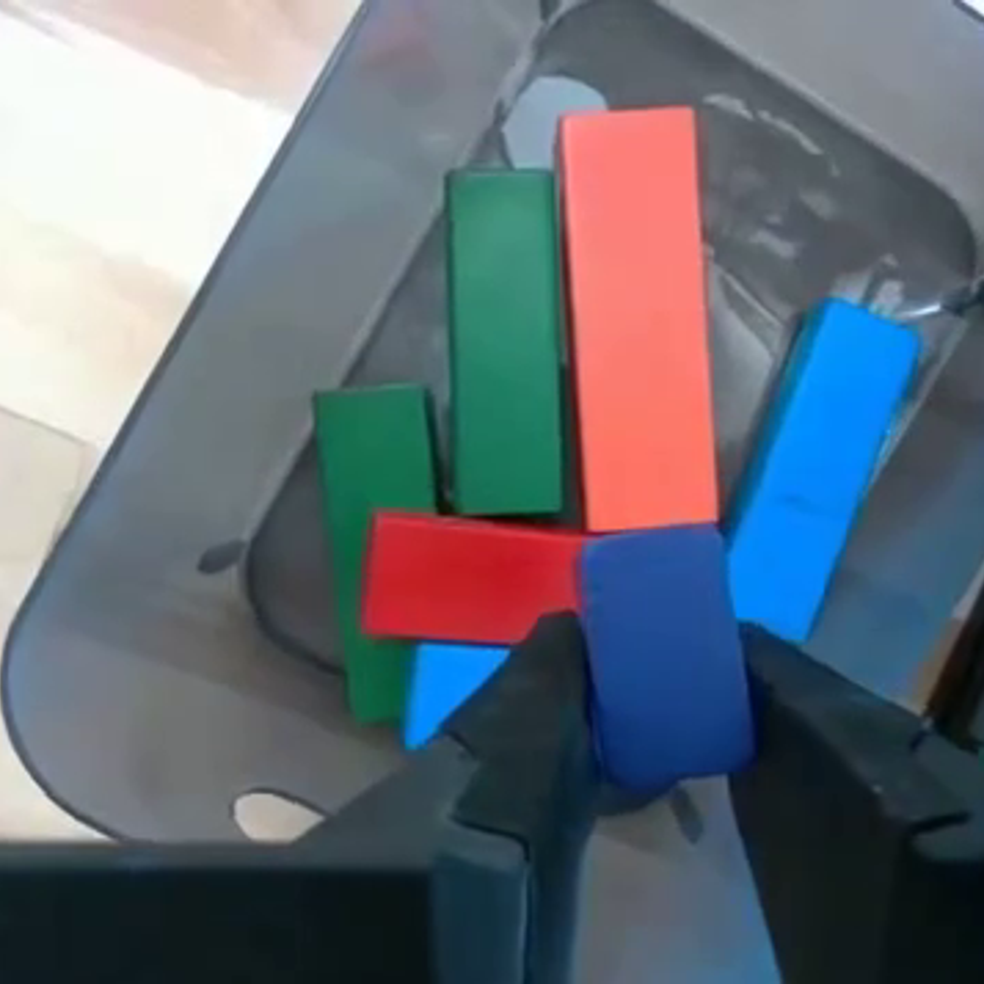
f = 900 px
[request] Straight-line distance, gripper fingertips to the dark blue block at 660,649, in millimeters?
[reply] 20
